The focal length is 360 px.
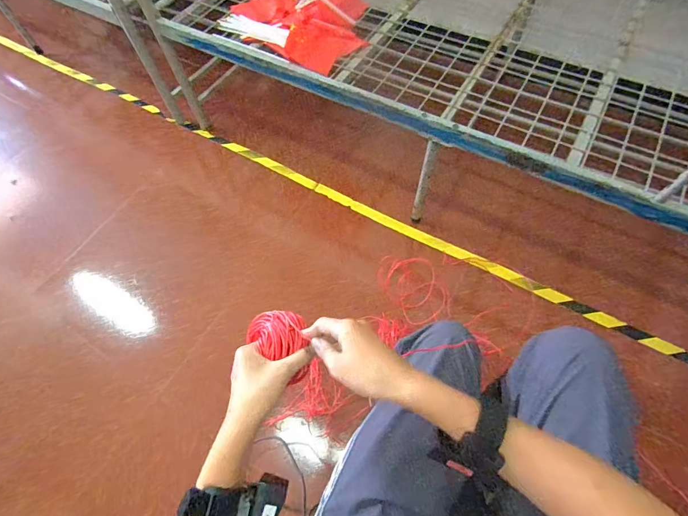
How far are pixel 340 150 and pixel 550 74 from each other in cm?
80.2

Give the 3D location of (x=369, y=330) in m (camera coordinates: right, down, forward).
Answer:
(0.025, 0.072, 0.366)

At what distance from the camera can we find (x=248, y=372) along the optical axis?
1.286ft

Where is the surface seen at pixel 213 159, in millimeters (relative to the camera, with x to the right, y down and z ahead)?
(-603, -456, 1660)

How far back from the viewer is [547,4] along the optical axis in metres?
1.258

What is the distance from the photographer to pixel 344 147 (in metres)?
1.534

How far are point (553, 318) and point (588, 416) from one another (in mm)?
747

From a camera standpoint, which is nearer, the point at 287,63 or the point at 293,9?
the point at 287,63

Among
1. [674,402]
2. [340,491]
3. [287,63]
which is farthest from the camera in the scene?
[674,402]

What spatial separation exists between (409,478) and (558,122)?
0.856 metres

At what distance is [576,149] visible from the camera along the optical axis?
2.823ft

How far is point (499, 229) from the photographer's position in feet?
4.839

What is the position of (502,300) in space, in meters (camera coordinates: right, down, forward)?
(0.498, 0.132, 1.159)

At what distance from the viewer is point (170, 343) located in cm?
115.3

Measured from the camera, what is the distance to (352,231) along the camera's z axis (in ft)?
4.556

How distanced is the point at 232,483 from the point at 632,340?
4.042 ft

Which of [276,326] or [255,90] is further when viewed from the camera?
[255,90]

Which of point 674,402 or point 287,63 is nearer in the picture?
point 287,63

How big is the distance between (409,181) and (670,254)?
894 mm

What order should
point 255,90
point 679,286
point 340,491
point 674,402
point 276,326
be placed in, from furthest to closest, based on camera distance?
point 255,90 > point 679,286 > point 674,402 > point 340,491 > point 276,326

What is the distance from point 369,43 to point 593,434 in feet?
3.446

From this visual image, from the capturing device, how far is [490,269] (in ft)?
3.845

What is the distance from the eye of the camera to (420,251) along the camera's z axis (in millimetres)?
1254
